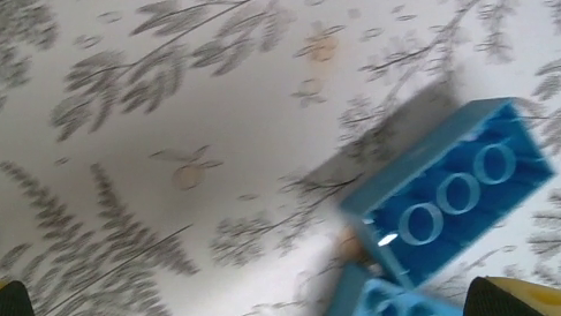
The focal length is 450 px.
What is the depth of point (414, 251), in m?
0.15
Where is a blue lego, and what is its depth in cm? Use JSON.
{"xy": [431, 204], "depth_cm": 14.2}
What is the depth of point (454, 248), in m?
0.14
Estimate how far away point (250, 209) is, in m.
0.15
